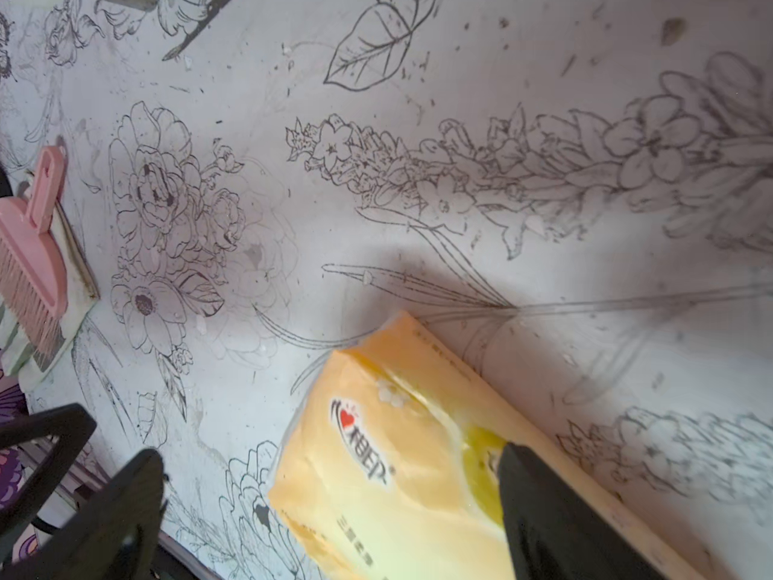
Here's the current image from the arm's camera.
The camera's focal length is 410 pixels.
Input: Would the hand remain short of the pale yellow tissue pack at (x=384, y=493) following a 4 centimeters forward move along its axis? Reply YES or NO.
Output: NO
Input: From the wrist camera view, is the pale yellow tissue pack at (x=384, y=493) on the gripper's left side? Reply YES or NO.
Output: NO
